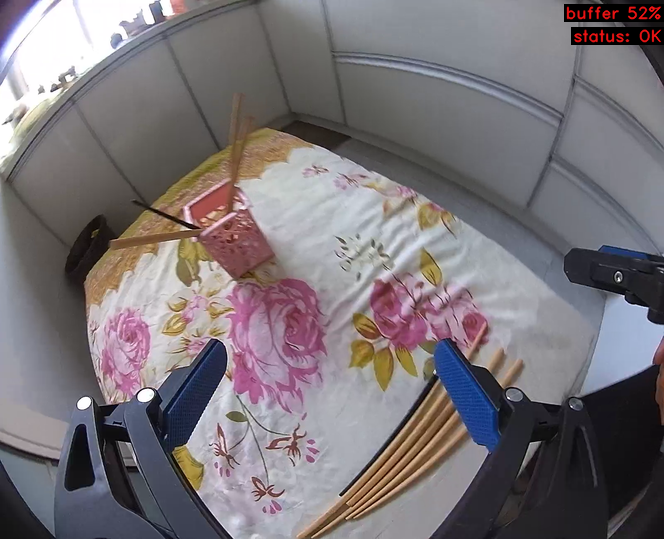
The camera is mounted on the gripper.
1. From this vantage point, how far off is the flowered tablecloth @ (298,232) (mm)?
360 mm
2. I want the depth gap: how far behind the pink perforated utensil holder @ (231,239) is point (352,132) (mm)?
679 mm
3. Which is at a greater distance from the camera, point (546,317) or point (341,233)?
point (341,233)
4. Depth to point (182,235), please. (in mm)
227 mm
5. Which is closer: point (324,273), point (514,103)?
point (324,273)
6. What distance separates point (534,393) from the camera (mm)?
188 mm
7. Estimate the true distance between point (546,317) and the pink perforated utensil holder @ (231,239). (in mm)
392 mm
